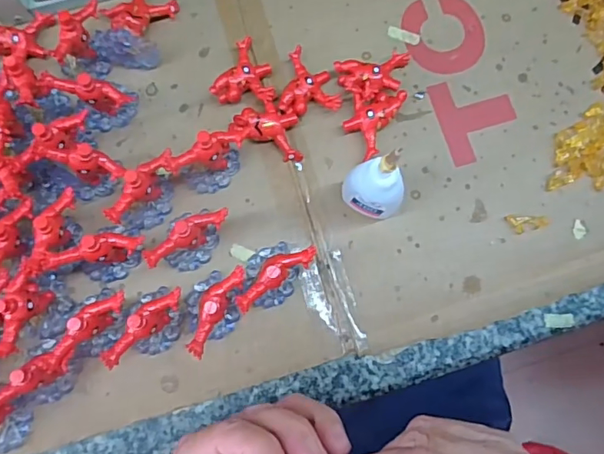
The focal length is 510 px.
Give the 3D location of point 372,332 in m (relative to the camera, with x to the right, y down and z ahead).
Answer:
(0.042, 0.063, 0.305)

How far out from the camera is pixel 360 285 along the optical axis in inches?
12.23

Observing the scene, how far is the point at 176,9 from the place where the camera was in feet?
1.120

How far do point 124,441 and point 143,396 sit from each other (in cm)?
2.7

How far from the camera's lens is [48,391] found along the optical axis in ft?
0.966

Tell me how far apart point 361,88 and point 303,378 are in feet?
0.597

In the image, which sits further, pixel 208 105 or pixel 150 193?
pixel 208 105

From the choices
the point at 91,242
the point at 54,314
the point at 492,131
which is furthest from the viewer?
the point at 492,131

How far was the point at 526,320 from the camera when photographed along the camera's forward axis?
1.024ft

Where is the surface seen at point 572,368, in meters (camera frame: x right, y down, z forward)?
(0.553, 0.288, 1.034)

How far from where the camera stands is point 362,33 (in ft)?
1.125

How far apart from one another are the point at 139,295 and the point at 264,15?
0.203 m

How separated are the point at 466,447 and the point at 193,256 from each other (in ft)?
0.597

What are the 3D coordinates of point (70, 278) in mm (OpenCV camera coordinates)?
(-141, 32, 308)

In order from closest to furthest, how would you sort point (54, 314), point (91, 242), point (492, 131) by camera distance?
point (91, 242)
point (54, 314)
point (492, 131)

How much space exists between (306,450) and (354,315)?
0.103 meters

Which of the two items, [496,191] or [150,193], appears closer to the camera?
[150,193]

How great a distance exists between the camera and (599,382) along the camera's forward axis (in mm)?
1018

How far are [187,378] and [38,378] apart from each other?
0.258 feet

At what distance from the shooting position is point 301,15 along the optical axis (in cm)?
34.6

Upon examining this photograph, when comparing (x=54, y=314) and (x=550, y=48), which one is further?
(x=550, y=48)

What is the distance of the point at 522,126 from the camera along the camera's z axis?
33.0 centimetres

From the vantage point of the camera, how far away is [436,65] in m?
0.339
